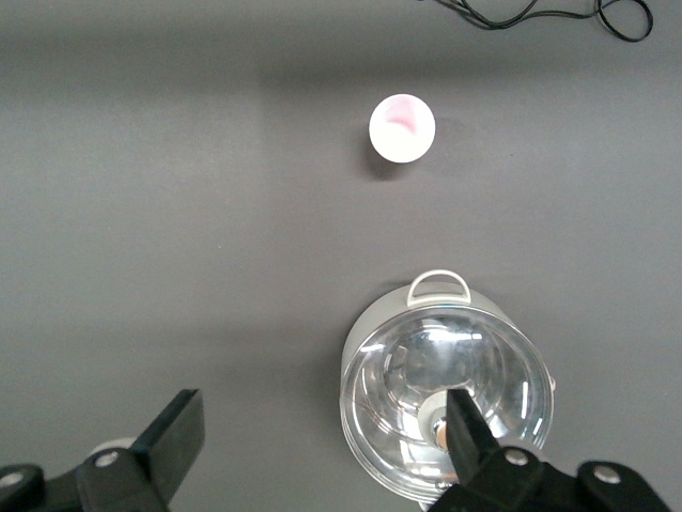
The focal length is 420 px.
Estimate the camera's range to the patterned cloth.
not in view

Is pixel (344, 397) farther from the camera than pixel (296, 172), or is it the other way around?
pixel (296, 172)

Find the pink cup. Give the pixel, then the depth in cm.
(402, 128), 55.4cm

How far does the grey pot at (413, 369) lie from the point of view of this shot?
57.8cm

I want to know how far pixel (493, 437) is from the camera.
11.7cm

